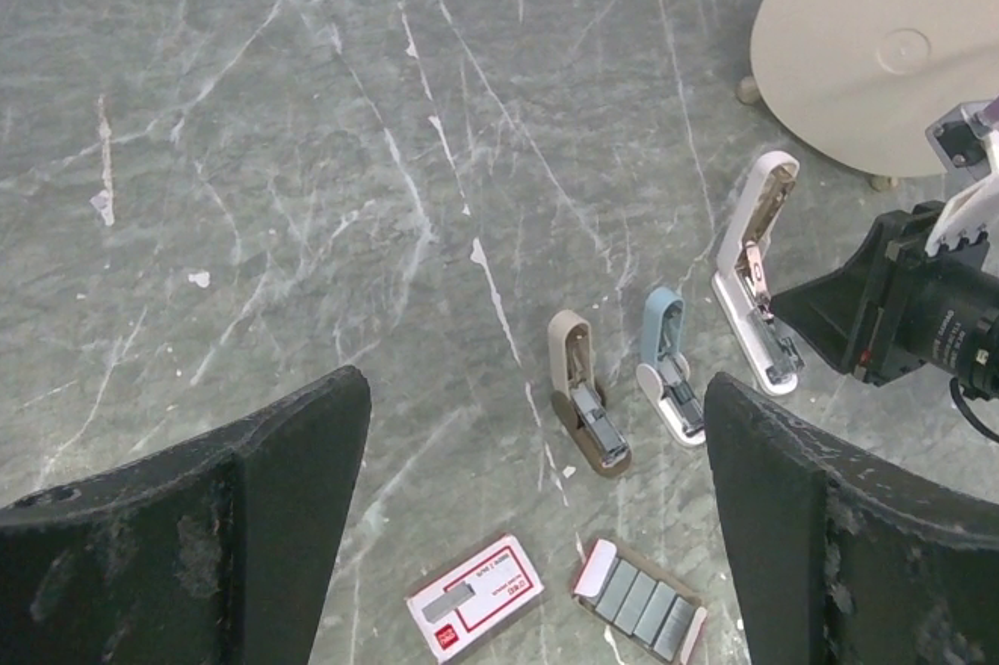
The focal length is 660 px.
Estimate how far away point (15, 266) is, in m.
0.378
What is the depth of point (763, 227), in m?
0.467
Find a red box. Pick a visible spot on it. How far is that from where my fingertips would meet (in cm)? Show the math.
Where the fingertips would meet: pixel (533, 383), depth ≈ 14.9 cm
Red box: pixel (473, 605), depth ≈ 35.2 cm
Ahead = object depth - fingertip depth = 35.2 - 14.9 = 20.3 cm
Right of the fingertips ≈ -4.1 cm
Down from the fingertips ≈ 14.4 cm
Total distance = √(ahead² + right² + down²) = √(20.3² + (-4.1)² + 14.4²) = 25.2 cm
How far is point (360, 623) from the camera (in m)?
0.347
